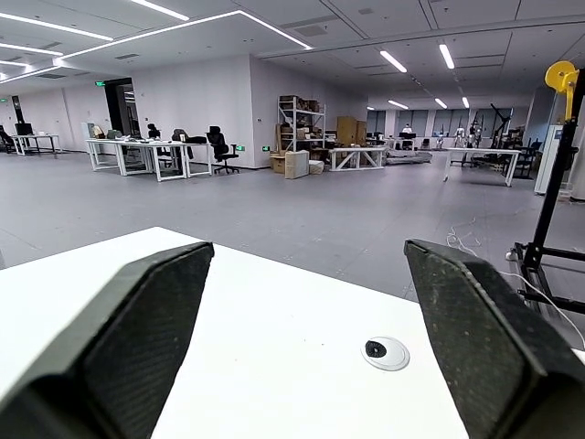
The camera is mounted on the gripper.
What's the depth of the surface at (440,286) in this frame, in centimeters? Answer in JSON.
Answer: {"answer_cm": 7.6}
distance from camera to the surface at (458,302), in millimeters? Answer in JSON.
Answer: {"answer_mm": 68}
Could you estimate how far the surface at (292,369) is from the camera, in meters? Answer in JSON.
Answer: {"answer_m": 0.323}
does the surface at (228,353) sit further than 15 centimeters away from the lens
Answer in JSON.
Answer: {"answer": true}
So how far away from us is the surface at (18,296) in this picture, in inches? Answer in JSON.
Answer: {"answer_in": 18.0}
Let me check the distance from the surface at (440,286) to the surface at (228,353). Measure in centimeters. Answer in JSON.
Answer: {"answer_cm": 32.9}
